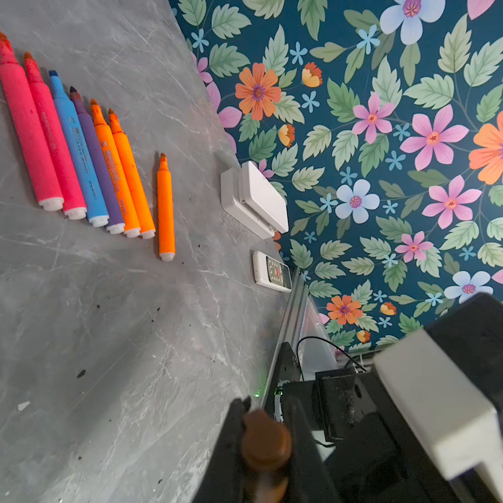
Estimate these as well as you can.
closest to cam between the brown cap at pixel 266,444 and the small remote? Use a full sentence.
Depth-wise, of the brown cap at pixel 266,444 and the small remote, the nearer is the brown cap.
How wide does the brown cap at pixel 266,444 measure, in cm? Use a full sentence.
A grasp on the brown cap at pixel 266,444 requires a jaw opening of about 1.3 cm.
